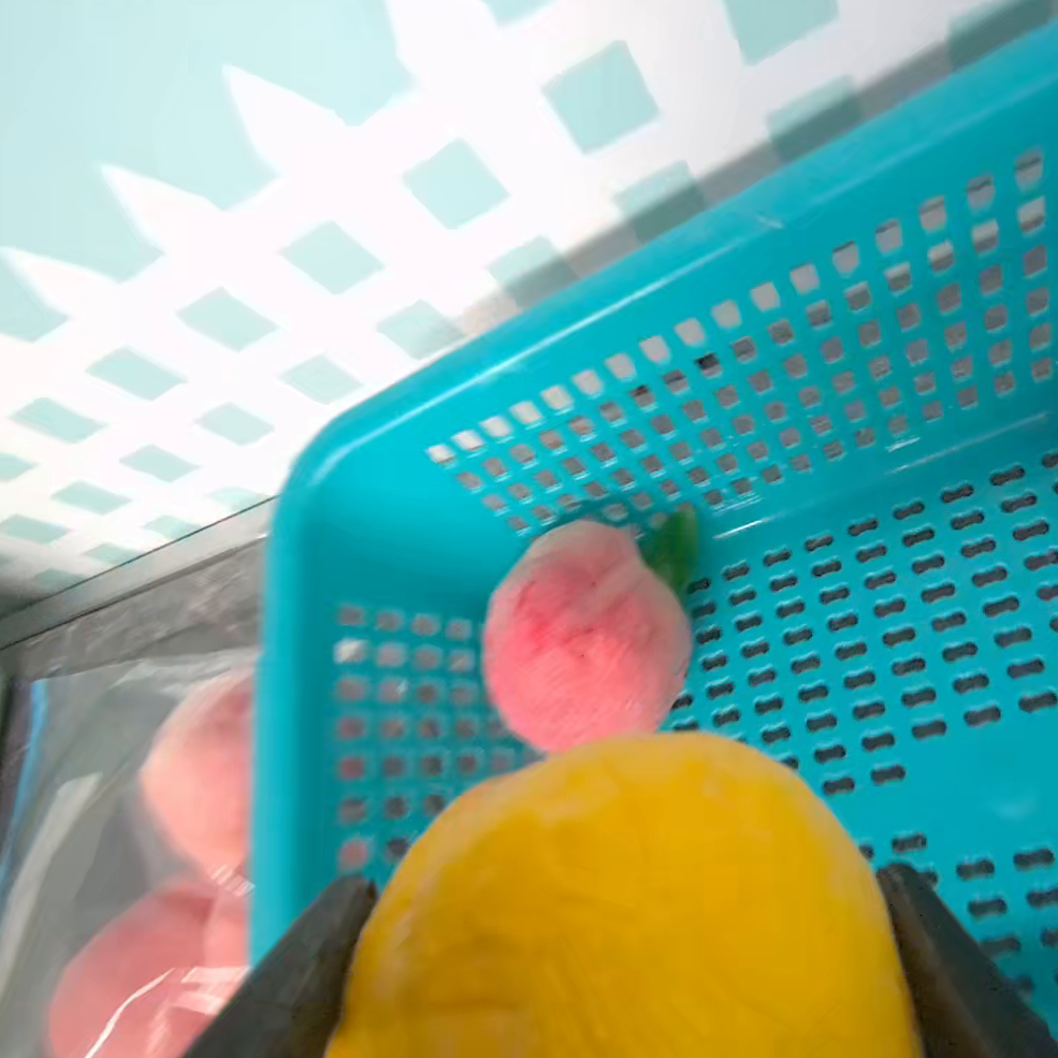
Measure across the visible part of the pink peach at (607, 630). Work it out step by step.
True size: about 6.4 cm
Edges: (484, 646), (688, 620)
Size in the image = sqrt((688 - 484)^2 + (646 - 620)^2) = 206 px
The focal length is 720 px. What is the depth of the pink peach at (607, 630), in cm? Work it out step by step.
Distance = focal length * true size / size in the image = 720 * 6.4 / 206 = 22.4 cm
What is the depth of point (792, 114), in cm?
25.5
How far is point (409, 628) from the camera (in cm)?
23.9
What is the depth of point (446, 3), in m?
0.215
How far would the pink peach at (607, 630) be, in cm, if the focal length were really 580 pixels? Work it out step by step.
Distance = focal length * true size / size in the image = 580 * 6.4 / 206 = 18.0 cm
